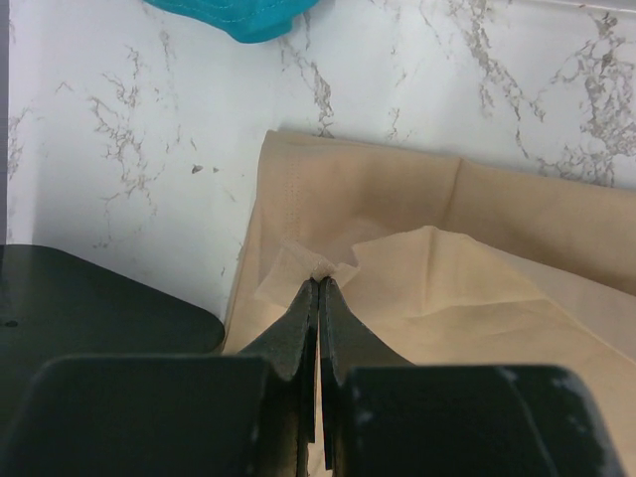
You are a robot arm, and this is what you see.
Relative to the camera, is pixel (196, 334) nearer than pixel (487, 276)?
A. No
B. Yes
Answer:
A.
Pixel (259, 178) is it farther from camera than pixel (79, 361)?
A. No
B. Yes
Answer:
B.
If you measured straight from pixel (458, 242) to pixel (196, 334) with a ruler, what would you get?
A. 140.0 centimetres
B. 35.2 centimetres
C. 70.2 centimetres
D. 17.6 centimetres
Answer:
D.
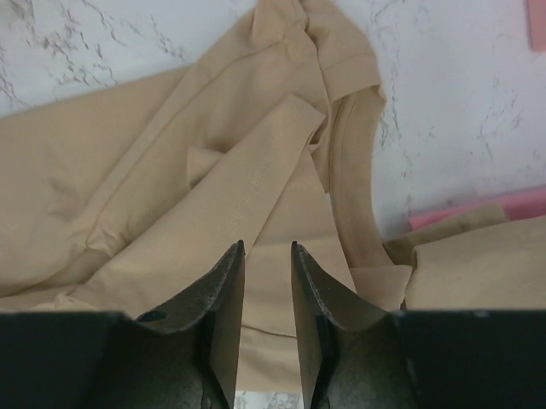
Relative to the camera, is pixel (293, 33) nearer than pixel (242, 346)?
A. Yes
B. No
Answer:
A.
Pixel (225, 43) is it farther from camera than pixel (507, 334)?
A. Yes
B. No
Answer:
A.
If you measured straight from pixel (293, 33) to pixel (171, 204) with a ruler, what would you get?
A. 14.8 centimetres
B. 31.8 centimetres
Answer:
A.
